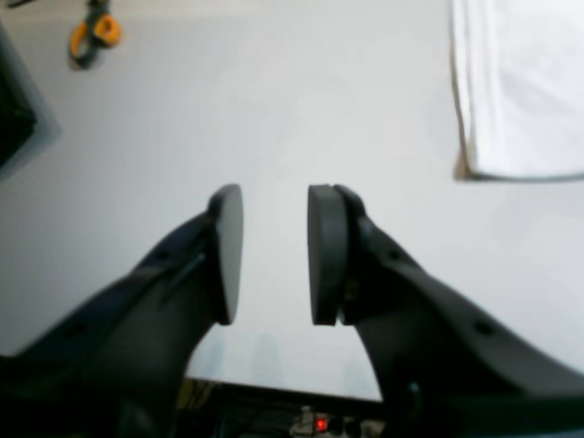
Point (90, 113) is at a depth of 14.5 inches.
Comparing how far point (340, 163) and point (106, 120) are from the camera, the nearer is point (340, 163).
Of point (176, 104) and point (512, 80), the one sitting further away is point (176, 104).
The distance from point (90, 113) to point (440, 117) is 14.2 inches.
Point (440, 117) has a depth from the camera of 9.7 inches.
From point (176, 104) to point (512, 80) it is 11.6 inches.
